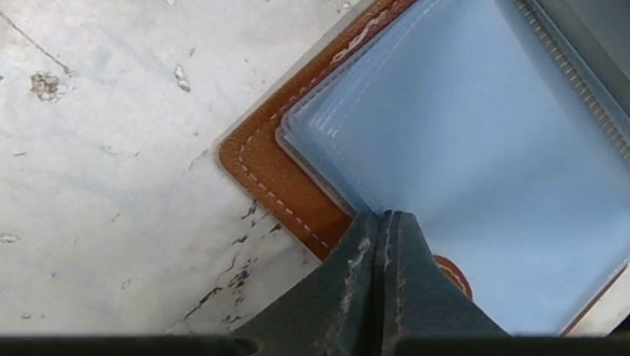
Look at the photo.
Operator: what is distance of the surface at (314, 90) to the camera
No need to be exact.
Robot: 14 cm
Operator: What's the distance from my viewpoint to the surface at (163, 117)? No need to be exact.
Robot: 14 cm
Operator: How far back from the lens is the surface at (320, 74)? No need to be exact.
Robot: 15 cm
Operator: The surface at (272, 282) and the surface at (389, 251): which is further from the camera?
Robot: The surface at (272, 282)
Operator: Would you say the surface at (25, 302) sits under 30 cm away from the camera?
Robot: Yes
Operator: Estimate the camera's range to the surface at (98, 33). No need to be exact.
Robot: 13 cm
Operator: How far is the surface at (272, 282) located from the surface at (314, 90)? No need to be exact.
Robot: 5 cm
